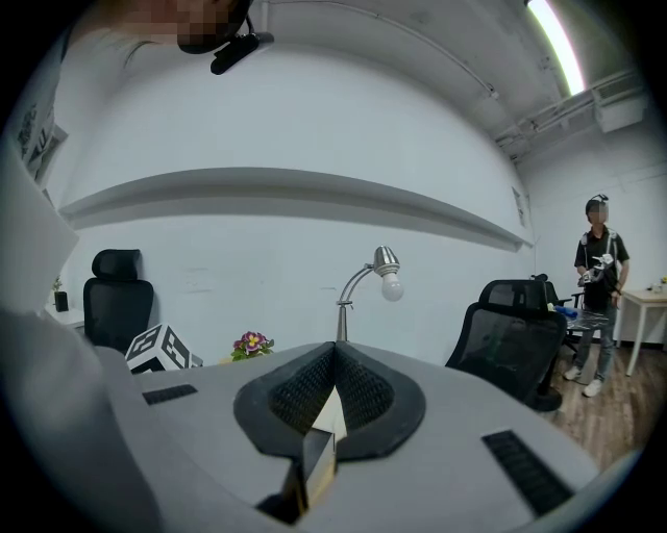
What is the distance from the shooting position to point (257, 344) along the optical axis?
0.396m

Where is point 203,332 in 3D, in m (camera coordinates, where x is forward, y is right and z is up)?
(0.604, -0.644, -0.330)

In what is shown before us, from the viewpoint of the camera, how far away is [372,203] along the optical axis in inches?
34.28

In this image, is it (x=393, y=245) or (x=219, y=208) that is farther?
(x=393, y=245)

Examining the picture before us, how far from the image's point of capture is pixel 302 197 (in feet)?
2.519

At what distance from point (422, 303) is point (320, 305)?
0.664 meters

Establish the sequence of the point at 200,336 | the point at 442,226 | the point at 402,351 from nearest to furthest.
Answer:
the point at 200,336 < the point at 402,351 < the point at 442,226

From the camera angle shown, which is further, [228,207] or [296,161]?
[228,207]

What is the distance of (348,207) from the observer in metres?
0.831

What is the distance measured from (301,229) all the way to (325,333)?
53.9 cm

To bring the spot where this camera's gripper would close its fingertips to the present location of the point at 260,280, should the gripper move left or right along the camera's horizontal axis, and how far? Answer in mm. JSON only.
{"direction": "left", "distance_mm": 346}

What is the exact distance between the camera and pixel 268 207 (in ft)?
2.362

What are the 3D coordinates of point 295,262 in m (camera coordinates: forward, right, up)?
(0.743, -0.192, 0.012)

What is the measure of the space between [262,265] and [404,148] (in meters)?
1.054

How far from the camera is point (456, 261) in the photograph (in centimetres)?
105.3

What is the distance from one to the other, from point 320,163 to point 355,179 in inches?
6.97

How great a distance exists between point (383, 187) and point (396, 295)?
629 mm

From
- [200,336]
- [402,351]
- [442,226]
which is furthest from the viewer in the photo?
[442,226]

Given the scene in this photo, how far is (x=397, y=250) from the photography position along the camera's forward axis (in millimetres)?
899

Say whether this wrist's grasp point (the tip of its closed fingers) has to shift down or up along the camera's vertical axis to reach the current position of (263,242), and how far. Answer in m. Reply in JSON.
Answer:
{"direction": "up", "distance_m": 0.165}

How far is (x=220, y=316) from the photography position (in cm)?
63.3

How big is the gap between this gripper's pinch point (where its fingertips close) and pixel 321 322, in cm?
69.6

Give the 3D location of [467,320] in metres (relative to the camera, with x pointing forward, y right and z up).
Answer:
(0.709, 0.746, -0.310)

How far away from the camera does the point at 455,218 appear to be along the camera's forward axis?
1040 mm

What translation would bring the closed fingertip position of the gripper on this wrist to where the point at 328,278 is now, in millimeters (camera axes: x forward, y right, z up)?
(675, -26, -13)

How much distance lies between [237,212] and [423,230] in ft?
3.659

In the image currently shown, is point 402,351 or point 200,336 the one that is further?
point 402,351
